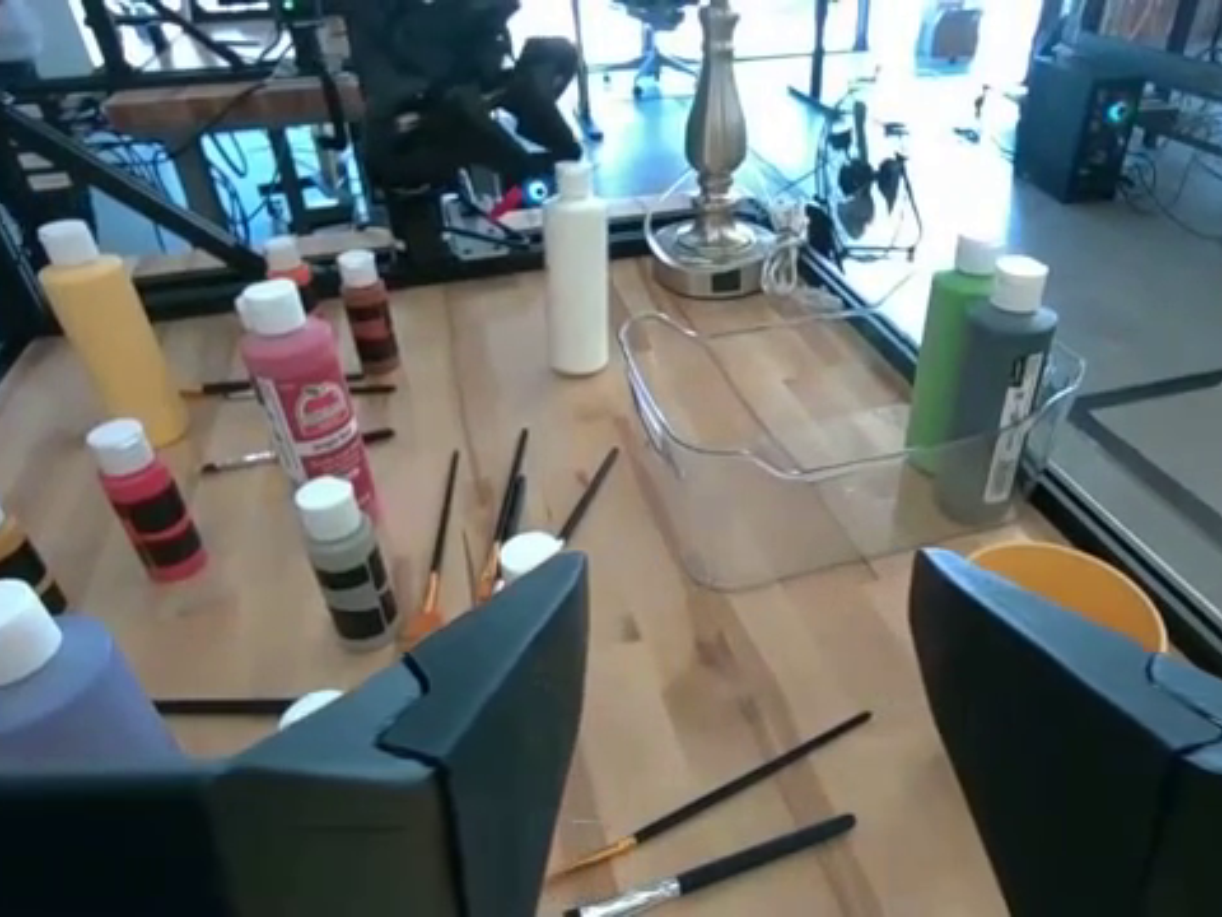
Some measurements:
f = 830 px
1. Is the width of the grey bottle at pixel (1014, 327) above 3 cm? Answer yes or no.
yes
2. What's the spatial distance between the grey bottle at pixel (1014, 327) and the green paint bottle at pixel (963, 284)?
5 cm
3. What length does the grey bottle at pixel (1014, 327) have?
I'd put the grey bottle at pixel (1014, 327) at 16 cm.
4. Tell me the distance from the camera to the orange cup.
Looks like 35 cm.
